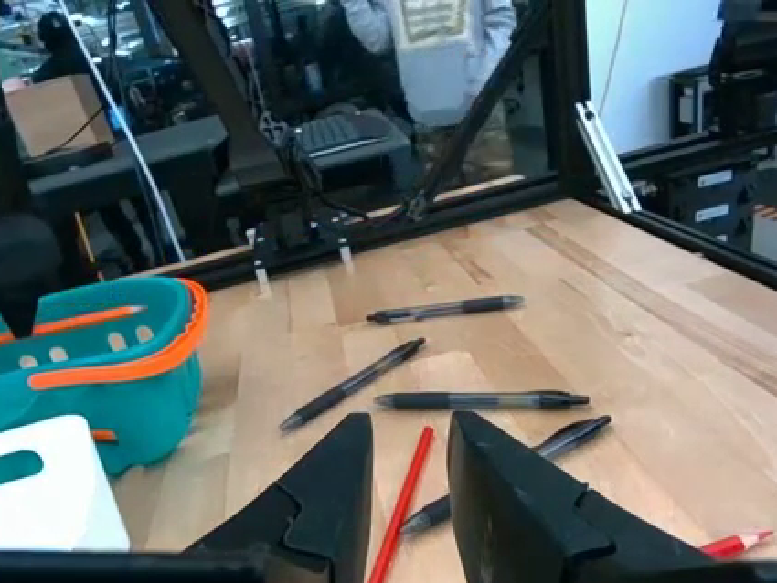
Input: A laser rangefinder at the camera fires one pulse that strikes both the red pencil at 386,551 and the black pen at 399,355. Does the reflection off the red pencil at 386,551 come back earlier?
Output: yes
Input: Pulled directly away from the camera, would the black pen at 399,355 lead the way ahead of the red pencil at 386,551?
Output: yes
